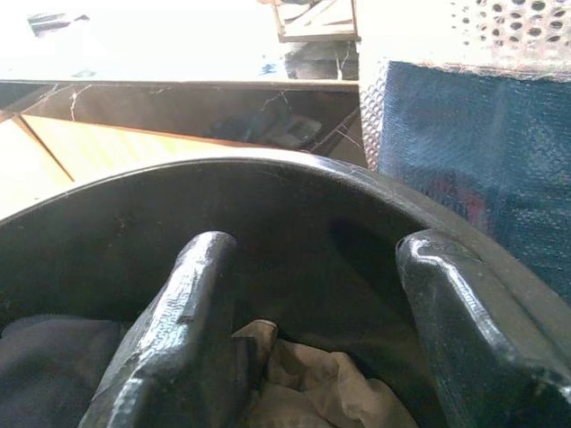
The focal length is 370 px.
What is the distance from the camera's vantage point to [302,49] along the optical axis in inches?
17.96

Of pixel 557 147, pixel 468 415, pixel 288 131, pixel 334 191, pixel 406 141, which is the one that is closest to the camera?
pixel 468 415

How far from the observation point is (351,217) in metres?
0.150

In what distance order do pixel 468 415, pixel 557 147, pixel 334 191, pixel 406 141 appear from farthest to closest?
pixel 406 141
pixel 557 147
pixel 334 191
pixel 468 415

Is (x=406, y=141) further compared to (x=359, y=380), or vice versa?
(x=406, y=141)

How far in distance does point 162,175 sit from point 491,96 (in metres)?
0.175

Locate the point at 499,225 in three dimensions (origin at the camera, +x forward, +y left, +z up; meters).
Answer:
(0.230, -0.136, -0.007)

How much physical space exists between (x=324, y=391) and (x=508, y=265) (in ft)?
0.517

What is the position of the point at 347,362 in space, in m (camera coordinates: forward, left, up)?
(0.207, -0.035, -0.084)

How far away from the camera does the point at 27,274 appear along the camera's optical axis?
0.691ft

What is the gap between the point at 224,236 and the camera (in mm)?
98

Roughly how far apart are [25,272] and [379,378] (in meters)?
0.209

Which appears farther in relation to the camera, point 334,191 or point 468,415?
point 334,191

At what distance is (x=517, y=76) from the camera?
174mm

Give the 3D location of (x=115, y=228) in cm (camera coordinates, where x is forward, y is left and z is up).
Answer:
(20.9, 9.7, -0.8)

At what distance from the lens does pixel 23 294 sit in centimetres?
21.3

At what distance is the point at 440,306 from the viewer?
0.076 metres

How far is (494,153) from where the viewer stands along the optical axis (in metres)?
0.210

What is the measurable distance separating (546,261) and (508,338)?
0.204 meters

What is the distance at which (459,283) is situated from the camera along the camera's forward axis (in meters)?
0.070

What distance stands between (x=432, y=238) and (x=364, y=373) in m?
0.144

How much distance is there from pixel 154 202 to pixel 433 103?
0.574 feet

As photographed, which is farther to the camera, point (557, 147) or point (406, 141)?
point (406, 141)
